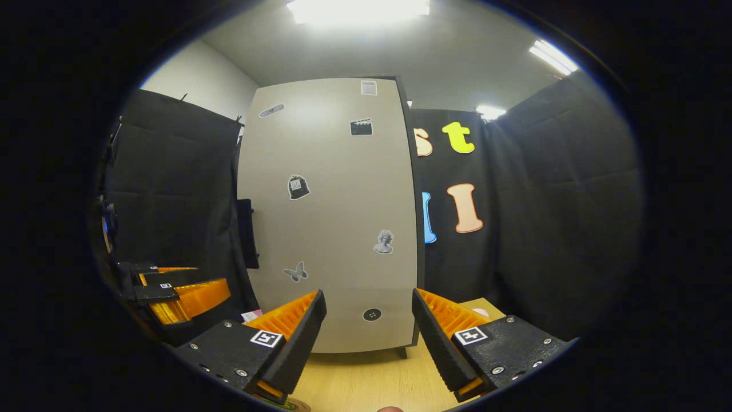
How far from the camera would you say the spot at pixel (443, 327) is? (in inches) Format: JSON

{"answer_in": 3.5}

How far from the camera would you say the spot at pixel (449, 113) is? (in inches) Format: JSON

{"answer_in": 43.1}

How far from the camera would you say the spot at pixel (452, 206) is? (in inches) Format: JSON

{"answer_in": 36.6}

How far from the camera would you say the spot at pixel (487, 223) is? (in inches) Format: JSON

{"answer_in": 34.2}

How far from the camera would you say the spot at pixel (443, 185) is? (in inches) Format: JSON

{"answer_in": 38.1}

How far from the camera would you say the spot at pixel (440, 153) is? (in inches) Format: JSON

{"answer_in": 40.3}

